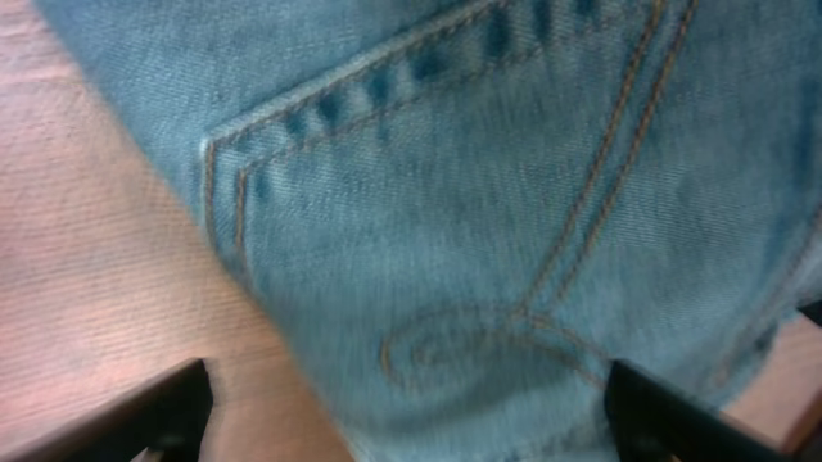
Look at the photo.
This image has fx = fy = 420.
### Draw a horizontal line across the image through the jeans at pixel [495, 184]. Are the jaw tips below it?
Yes.

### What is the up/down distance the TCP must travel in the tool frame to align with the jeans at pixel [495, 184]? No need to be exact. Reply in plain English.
It's 3 centimetres up.

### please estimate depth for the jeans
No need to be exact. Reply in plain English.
The depth is 13 centimetres.

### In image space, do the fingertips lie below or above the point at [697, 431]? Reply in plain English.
In the picture, the fingertips are above the point at [697, 431].

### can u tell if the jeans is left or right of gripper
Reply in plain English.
right

